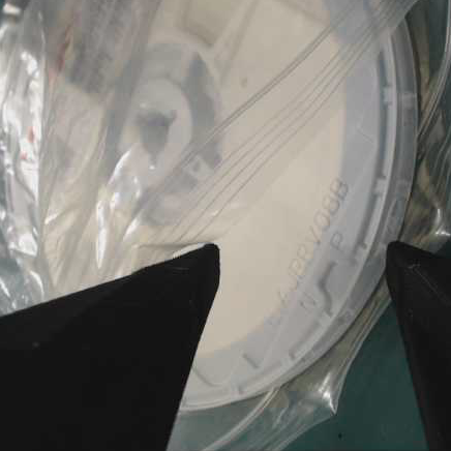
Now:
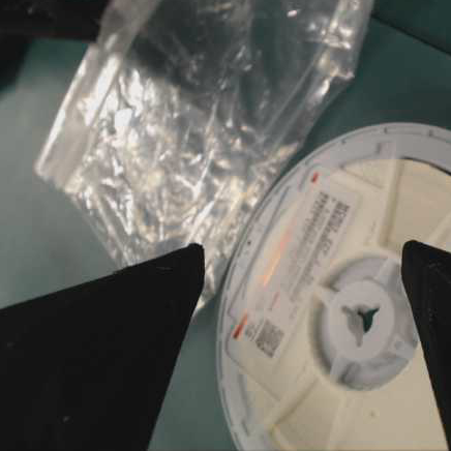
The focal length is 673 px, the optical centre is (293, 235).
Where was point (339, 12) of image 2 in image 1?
out of view
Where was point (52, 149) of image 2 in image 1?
out of view
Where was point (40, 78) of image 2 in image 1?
out of view
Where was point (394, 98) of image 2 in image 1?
out of view
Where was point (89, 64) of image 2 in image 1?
out of view
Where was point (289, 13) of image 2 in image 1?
out of view
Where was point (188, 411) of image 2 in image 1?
out of view
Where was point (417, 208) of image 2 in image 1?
out of view
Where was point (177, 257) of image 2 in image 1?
on the gripper
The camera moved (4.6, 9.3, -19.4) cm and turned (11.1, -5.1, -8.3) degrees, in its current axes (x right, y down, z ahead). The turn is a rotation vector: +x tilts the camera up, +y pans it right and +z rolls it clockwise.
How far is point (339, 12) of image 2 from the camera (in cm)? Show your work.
Match in image 1: out of view, so can't triangulate
Depth ≈ 35.5 cm
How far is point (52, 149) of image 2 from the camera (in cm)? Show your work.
Match in image 1: out of view, so can't triangulate
Depth ≈ 53.7 cm
